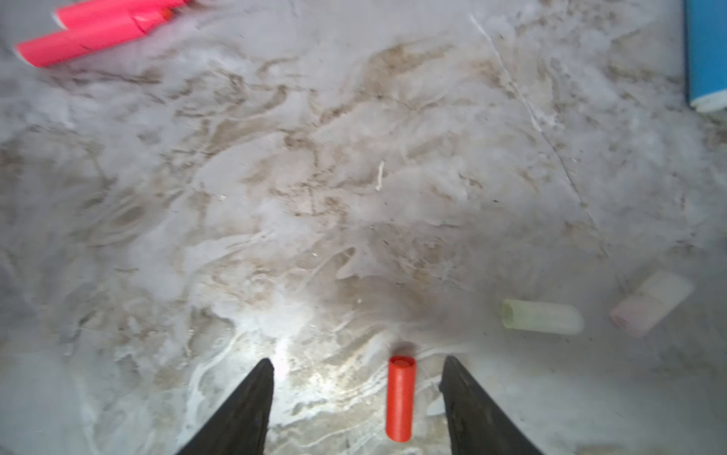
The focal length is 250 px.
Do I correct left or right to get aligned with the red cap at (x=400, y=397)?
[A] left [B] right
B

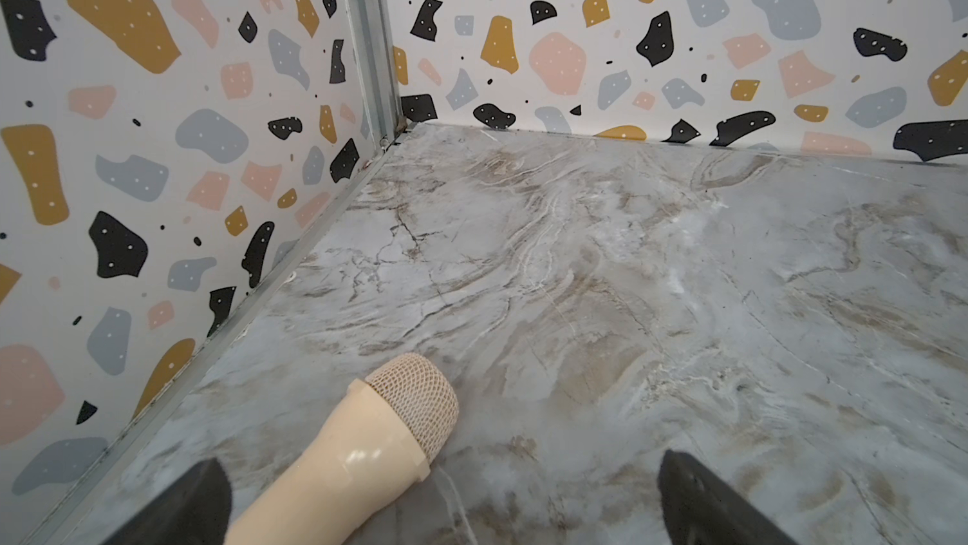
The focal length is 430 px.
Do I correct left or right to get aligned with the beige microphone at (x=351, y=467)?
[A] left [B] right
A

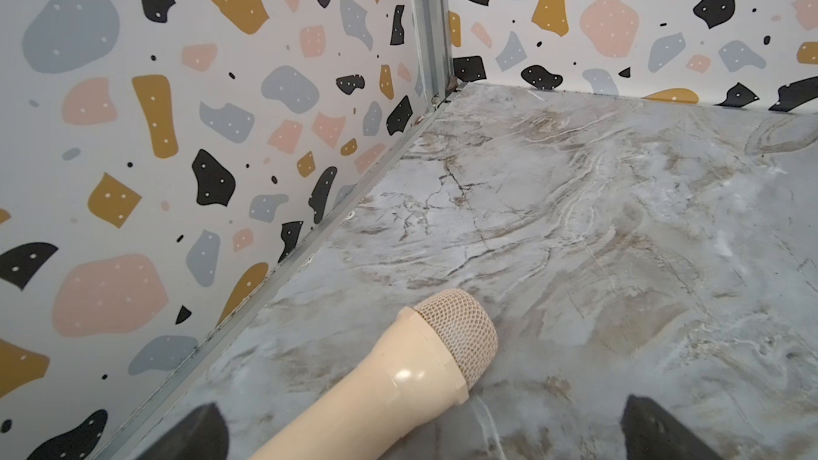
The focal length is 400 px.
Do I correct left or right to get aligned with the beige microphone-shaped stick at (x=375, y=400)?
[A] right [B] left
B

